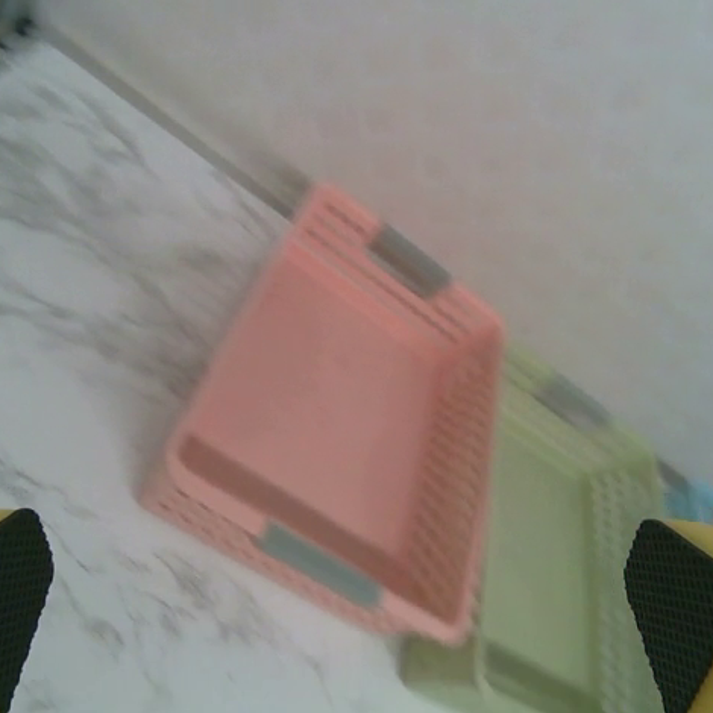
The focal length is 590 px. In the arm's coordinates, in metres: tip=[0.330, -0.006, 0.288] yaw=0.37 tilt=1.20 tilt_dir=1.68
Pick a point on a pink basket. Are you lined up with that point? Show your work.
Pink basket: pixel (326, 455)
Going straight down, the gripper lands at: (22, 693)
Error right in the picture ≈ 0.168 m
Error up in the picture ≈ 0.172 m
Picture right, in the arm's axes = (cos(yaw), sin(yaw)) = (cos(0.37), sin(0.37)) = (0.932, 0.362)
Picture up, in the arm's axes = (-sin(yaw), cos(yaw)) = (-0.362, 0.932)
Move = error right × picture right + error up × picture up = 0.168 × (0.932, 0.362) + 0.172 × (-0.362, 0.932) = (0.094, 0.221) m
Goal = tip + move = (0.330, -0.006) + (0.094, 0.221) = (0.424, 0.215) m
Length of the move = √(0.094² + 0.221²) = 0.240 m
Lined up (within 0.02 m)? 0.240 ≥ 0.02, so no
